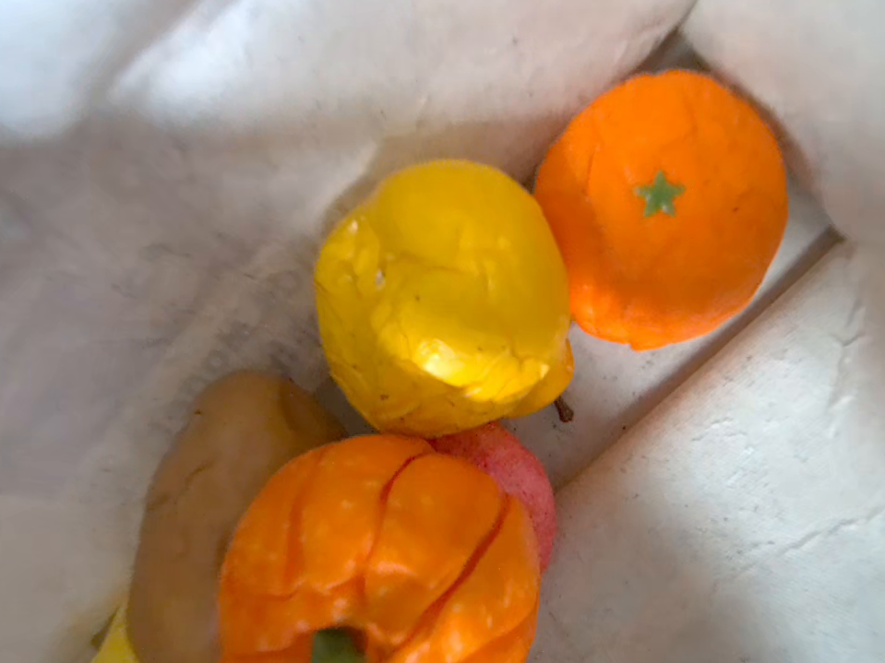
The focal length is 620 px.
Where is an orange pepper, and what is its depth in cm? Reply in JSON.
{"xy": [384, 546], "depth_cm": 12.1}
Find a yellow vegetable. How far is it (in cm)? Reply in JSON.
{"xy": [439, 277], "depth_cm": 13.9}
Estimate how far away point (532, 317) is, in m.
0.145
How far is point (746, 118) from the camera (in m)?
0.155
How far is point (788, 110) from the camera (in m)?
0.156
